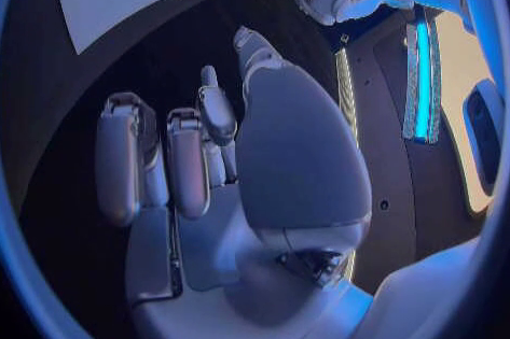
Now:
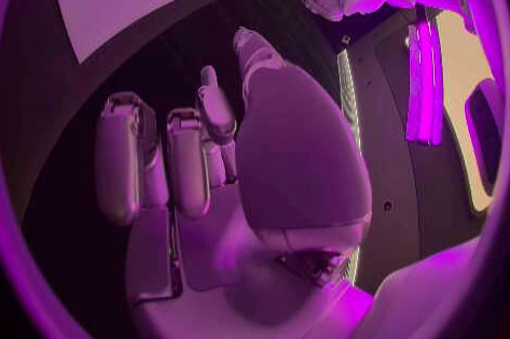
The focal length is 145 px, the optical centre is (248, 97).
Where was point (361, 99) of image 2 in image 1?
[359, 99]
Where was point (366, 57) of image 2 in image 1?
[364, 57]
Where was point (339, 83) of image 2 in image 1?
[337, 83]
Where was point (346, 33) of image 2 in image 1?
[345, 33]
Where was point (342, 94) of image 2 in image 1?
[340, 94]
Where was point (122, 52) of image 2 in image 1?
[121, 43]
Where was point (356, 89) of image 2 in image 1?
[354, 89]
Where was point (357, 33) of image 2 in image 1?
[356, 33]
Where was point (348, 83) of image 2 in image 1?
[347, 83]
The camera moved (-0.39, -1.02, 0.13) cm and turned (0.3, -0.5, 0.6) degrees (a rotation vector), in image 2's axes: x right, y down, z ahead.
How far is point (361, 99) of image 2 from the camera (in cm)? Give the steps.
Same point in image 1: (359, 99)
Lens distortion: too large to triangulate
Depth ≈ 165.1 cm
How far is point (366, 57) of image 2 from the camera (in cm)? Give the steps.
Same point in image 1: (364, 57)
Lens distortion: too large to triangulate
Depth ≈ 193.8 cm
